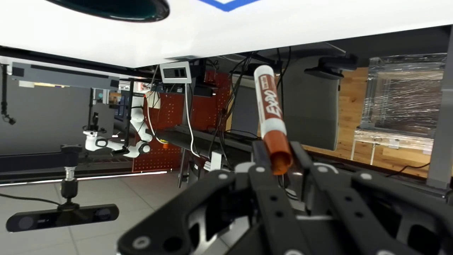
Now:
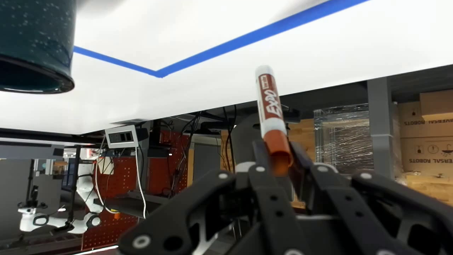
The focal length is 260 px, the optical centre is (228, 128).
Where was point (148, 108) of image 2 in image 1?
[204, 44]
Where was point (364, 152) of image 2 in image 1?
[421, 108]
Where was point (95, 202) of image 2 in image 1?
[146, 131]
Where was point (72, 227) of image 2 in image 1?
[128, 151]
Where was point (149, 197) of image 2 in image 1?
[194, 132]
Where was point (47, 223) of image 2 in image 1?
[106, 145]
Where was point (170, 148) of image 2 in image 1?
[214, 88]
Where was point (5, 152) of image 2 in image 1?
[70, 80]
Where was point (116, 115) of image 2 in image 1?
[170, 50]
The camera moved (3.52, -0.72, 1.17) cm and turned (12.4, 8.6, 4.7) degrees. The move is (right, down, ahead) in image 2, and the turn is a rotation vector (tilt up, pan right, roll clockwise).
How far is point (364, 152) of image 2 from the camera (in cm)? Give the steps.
In image 1: (421, 108)
Lens distortion: small
Without the rotation = (421, 108) rotated by (-12.4, -8.6, -4.7) degrees = (366, 151)
Parallax in x = 366 − 364 = 2 px, too small to triangulate
Depth by eye ≈ 319.7 cm
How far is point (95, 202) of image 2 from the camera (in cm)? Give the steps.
In image 1: (146, 131)
Lens distortion: small
Without the rotation = (146, 131) rotated by (-12.4, -8.6, -4.7) degrees = (100, 200)
Parallax in x = 100 − 95 = 5 px, too small to triangulate
Depth by eye ≈ 225.6 cm
